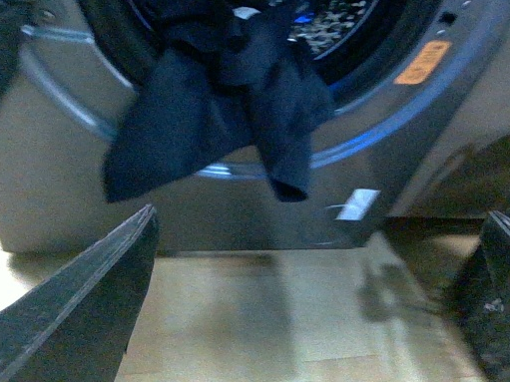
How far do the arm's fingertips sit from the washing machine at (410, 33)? 41.3 cm
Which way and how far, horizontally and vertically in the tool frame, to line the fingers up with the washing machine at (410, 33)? right: 14.4 cm; down: 4.7 cm
